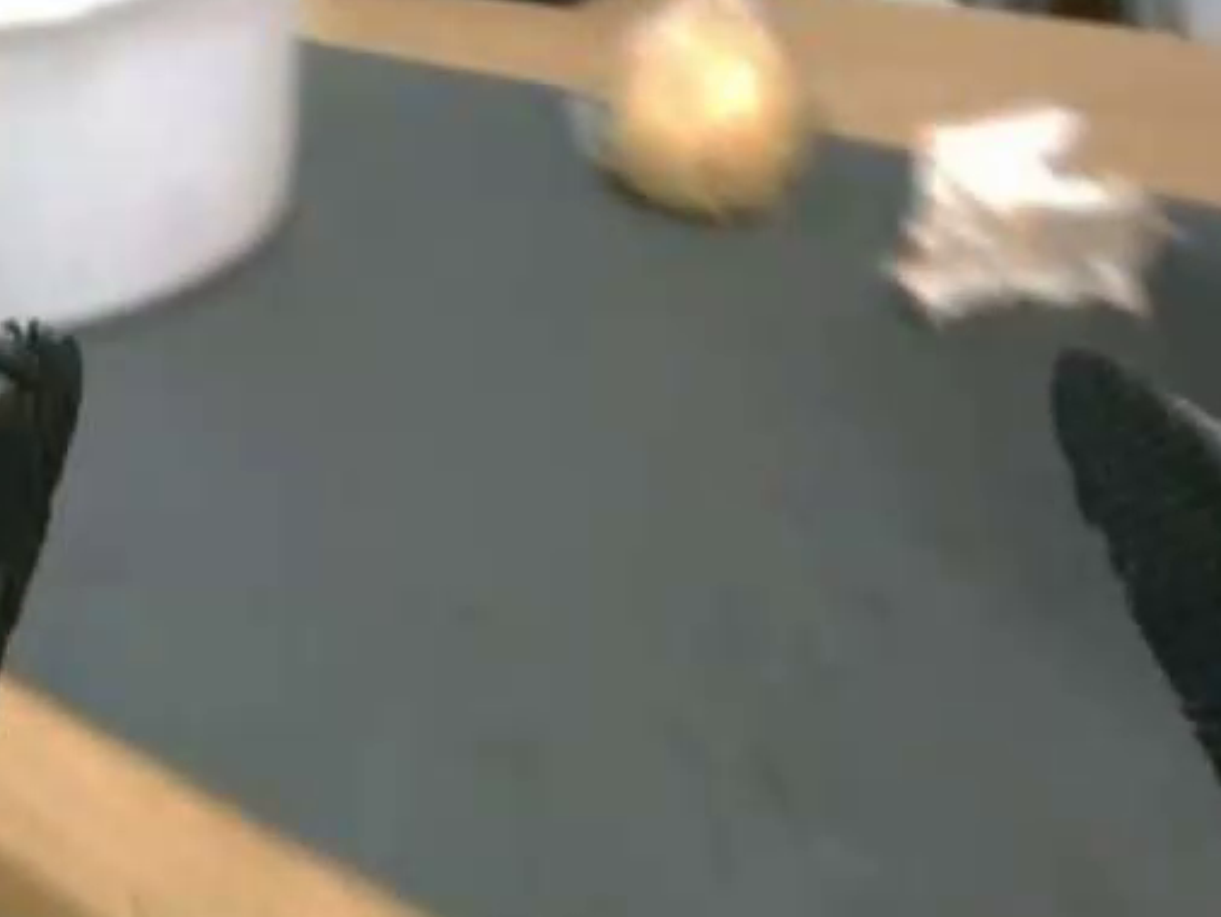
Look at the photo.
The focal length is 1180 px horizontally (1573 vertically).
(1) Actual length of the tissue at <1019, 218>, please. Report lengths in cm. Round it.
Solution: I make the tissue at <1019, 218> about 9 cm.
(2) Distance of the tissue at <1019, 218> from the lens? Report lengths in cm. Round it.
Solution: Its depth is about 41 cm.
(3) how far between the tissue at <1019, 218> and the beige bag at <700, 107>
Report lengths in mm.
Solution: Close to 119 mm.
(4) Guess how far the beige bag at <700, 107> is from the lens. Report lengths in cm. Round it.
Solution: Maybe 46 cm.
